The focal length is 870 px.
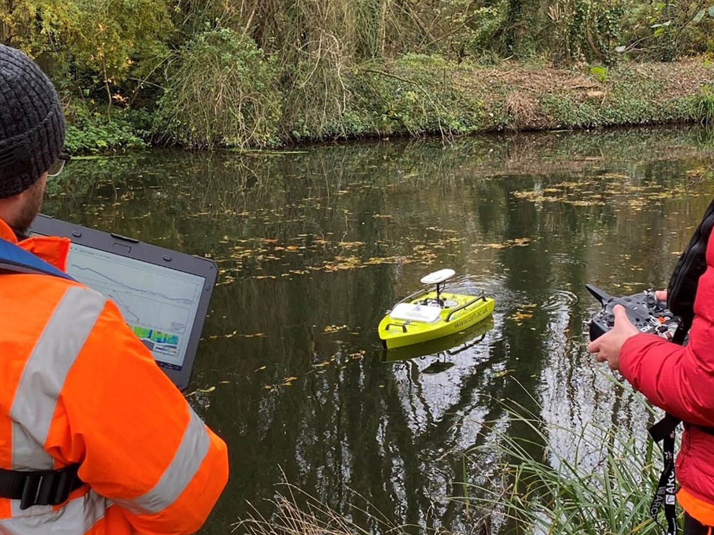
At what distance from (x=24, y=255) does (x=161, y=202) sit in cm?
1159

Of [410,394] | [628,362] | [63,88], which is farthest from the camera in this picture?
[63,88]

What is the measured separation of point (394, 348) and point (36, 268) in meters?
5.94

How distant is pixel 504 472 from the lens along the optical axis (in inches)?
168

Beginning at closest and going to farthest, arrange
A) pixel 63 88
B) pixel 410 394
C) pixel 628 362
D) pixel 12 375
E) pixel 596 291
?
1. pixel 12 375
2. pixel 628 362
3. pixel 596 291
4. pixel 410 394
5. pixel 63 88

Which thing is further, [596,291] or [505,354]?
[505,354]

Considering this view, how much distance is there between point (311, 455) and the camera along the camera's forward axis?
5.39 m

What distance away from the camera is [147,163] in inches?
638

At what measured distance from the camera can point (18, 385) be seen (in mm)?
1129

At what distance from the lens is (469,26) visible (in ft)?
79.2

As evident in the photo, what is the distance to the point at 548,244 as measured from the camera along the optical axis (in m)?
10.1

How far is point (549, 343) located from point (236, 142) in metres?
11.0

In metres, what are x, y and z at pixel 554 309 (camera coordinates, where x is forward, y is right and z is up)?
(7.88, 1.81, -0.39)

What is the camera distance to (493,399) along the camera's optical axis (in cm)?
617

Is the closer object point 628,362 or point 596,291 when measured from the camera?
point 628,362

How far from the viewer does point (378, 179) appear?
14.5 m

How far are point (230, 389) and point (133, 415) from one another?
521 cm

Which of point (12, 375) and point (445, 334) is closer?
point (12, 375)

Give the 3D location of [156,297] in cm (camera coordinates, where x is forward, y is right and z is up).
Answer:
(170, -39, -6)

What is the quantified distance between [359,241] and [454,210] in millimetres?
2250

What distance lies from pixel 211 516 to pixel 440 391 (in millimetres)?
2180

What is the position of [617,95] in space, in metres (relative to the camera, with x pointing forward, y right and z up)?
(22.44, 6.83, 4.51)

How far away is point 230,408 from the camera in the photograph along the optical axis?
6.02m
